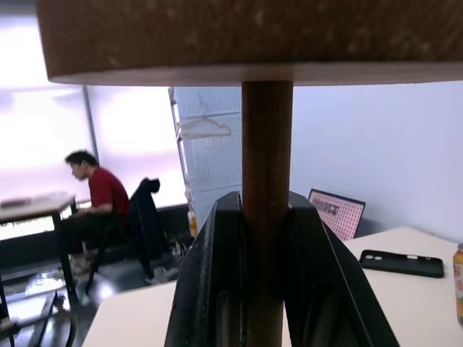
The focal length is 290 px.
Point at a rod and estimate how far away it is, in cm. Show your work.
Pixel: (266, 217)
Edge pixels: (244, 213), (286, 213)
Apparent size = 286 - 244 = 42 px
Physical size ≈ 1.1 cm
Distance from the camera = focal length × physical size / apparent size = 290 × 1.1 / 42 = 7.6 cm
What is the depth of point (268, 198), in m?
0.07
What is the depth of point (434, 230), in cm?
68.5
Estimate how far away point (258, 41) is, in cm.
4.8
